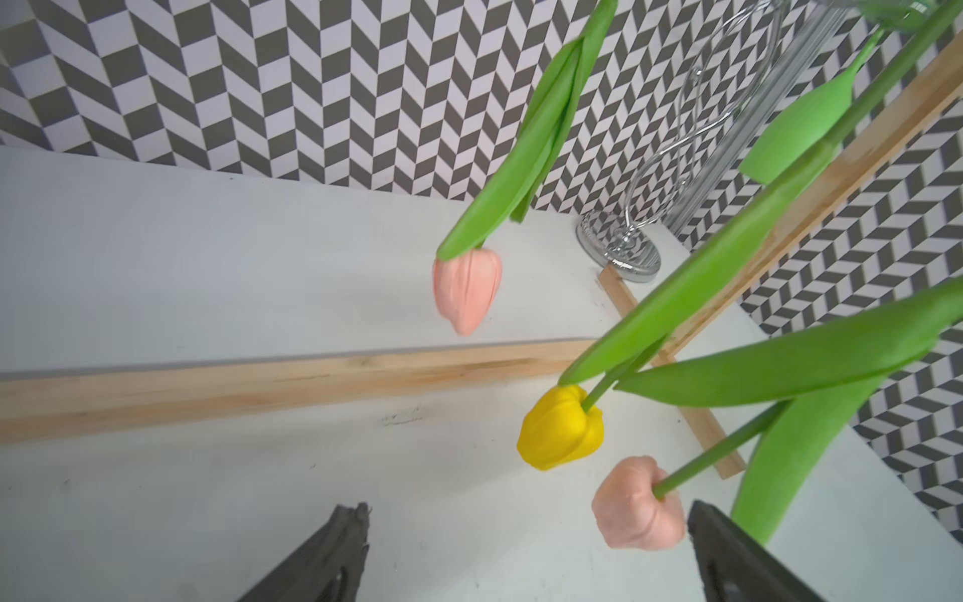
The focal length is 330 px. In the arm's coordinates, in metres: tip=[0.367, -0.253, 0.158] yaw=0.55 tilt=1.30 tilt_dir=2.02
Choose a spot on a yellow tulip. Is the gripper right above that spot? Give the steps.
Yellow tulip: pixel (563, 433)
Spot straight below the gripper: below the image
Error right in the image ~ 0.044 m
Error up in the image ~ 0.052 m
Image right, in the arm's axes = (cos(yaw), sin(yaw)) = (cos(0.55), sin(0.55)) = (0.853, 0.523)
Image up, in the arm's axes = (-sin(yaw), cos(yaw)) = (-0.523, 0.853)
Move = error right * image right + error up * image up = 0.044 * (0.853, 0.523) + 0.052 * (-0.523, 0.853) = (0.010, 0.067) m
Target = tip + move = (0.367, -0.253) + (0.010, 0.067) = (0.377, -0.186) m
Distance to move = sqrt(0.010**2 + 0.067**2) = 0.068 m
Lined up (within 0.02 m)? 0.068 >= 0.02, so no
